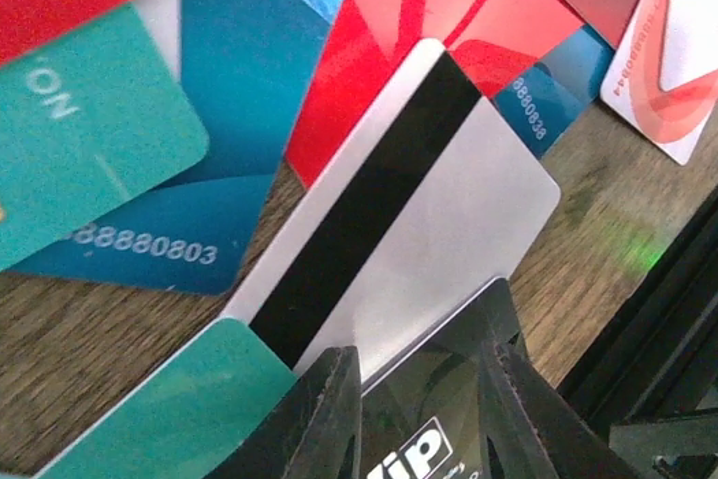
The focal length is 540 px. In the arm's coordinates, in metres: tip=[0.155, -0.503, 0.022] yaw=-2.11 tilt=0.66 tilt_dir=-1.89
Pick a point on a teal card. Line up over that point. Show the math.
Teal card: at (88, 122)
Where the gripper would land: (389, 350)
Error right in the image ≈ -0.042 m
Error up in the image ≈ 0.049 m
Image right, in the arm's axes = (cos(yaw), sin(yaw)) = (cos(-2.11), sin(-2.11)) = (-0.513, -0.858)
Image up, in the arm's axes = (-sin(yaw), cos(yaw)) = (0.858, -0.513)
Move = error right × image right + error up × image up = -0.042 × (-0.513, -0.858) + 0.049 × (0.858, -0.513) = (0.064, 0.011) m
New position = tip + move = (0.155, -0.503) + (0.064, 0.011) = (0.219, -0.492) m
Length of the move = √(0.064² + 0.011²) = 0.065 m
Lined up before the move (within 0.02 m)? 0.065 ≥ 0.02, so no
